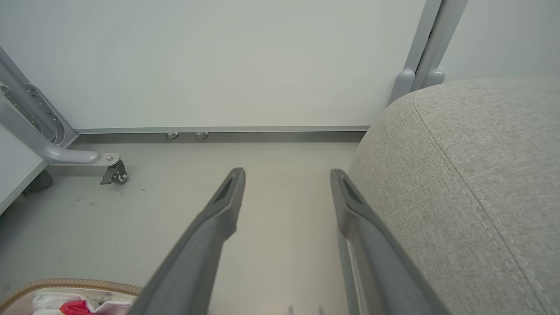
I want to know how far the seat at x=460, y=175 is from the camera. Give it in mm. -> 164 mm
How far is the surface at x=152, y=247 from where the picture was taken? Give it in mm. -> 470 mm
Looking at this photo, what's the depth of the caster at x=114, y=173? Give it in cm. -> 56.2 cm
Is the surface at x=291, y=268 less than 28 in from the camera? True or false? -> true
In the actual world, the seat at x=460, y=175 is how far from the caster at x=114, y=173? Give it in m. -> 0.703 m
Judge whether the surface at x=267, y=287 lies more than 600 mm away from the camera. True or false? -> false
